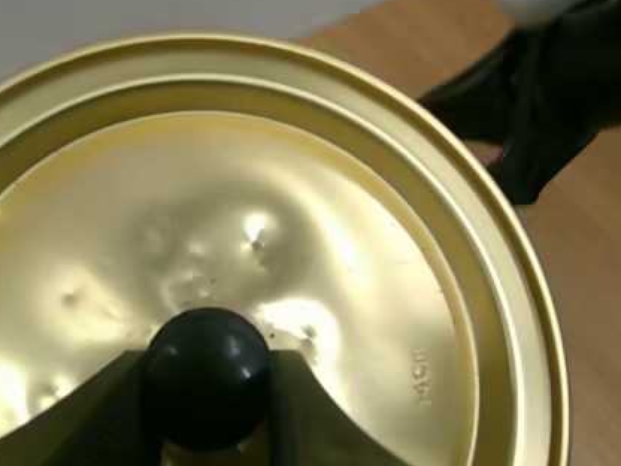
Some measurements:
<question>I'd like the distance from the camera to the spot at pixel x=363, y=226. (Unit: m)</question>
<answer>0.156</answer>
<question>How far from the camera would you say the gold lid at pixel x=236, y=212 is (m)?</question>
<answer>0.151</answer>
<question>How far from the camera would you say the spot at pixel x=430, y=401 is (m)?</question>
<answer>0.148</answer>
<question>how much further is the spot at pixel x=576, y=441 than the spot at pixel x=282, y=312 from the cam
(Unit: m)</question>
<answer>0.218</answer>
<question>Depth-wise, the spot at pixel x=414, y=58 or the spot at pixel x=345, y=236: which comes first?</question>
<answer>spot at pixel x=345, y=236</answer>
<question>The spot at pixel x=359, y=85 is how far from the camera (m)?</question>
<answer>0.156</answer>
